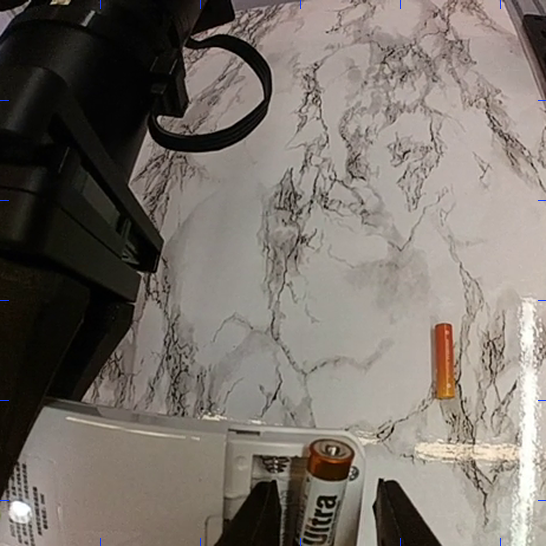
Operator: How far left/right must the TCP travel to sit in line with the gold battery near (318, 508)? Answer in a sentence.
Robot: Relative to the jaws, the side-to-side position of the gold battery near (318, 508) is 0.2 cm to the left.
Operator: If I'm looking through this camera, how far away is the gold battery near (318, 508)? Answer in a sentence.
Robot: The gold battery near (318, 508) lies at roughly 8.0 cm from the camera.
